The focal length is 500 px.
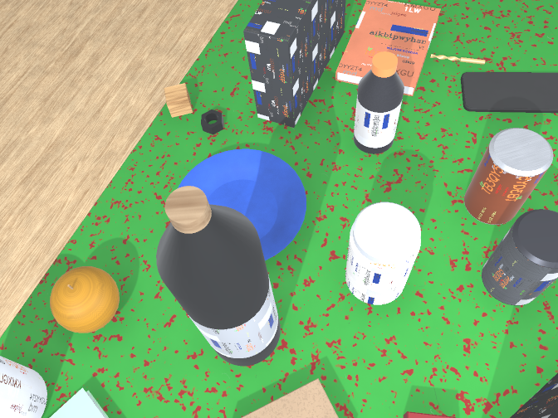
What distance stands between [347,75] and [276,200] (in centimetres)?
24.2

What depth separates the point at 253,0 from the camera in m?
0.913

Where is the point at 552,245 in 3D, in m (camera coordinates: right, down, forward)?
(0.270, 0.036, 0.512)

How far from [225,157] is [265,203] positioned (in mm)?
92

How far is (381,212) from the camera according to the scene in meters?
0.528

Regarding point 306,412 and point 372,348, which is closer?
point 306,412

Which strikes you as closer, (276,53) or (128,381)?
(128,381)

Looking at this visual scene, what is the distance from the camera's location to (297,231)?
0.650 meters

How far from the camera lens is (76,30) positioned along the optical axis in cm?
188.1

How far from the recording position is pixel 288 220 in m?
0.671

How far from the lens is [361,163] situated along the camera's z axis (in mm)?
722

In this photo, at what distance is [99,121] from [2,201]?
15.67 inches

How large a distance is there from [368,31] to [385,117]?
0.237 m

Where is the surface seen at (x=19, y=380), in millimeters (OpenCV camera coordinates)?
(-284, 188, 534)

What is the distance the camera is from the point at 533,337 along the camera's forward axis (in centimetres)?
58.9

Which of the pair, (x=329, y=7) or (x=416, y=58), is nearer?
(x=329, y=7)

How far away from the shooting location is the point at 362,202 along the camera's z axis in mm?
691
